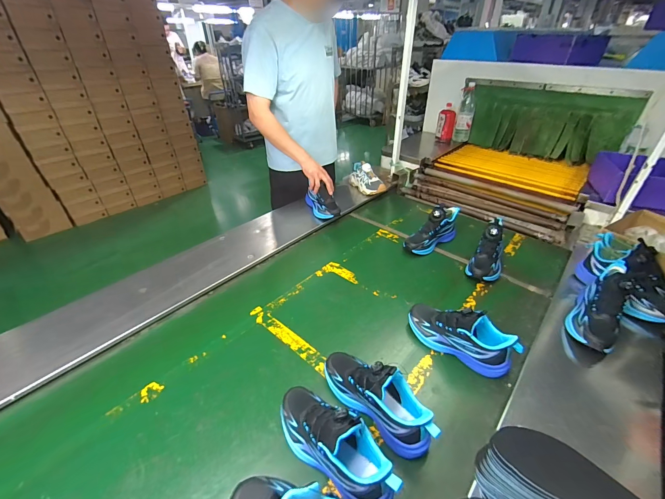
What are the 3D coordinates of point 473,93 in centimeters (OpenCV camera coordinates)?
(75.4, -83.4, 164.3)

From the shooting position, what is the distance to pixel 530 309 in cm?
89.5

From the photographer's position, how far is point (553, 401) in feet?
2.06

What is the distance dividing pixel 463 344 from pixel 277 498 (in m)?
0.49

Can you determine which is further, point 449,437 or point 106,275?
point 106,275

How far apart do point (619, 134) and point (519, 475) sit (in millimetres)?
1542

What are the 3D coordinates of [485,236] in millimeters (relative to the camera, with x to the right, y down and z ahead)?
(503, -43, 1010)

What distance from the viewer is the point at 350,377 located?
2.035 feet

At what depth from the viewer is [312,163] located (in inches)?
48.10

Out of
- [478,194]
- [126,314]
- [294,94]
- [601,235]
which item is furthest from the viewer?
[478,194]

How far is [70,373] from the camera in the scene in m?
0.70

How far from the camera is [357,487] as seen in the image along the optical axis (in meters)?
0.47

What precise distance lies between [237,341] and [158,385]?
19.0 cm

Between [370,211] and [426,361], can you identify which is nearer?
[426,361]

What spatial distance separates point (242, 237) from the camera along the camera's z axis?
3.670 feet

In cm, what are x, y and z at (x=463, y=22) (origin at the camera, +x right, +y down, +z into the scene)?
(92.1, -160.0, 216.2)

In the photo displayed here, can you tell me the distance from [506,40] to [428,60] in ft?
1.86

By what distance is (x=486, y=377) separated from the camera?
0.70 m

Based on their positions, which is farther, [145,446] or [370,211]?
[370,211]

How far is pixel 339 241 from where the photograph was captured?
1201 mm

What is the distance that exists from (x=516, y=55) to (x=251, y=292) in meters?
1.69

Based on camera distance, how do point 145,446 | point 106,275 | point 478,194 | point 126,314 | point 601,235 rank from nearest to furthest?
1. point 145,446
2. point 126,314
3. point 601,235
4. point 478,194
5. point 106,275

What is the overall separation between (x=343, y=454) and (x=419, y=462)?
0.15 m
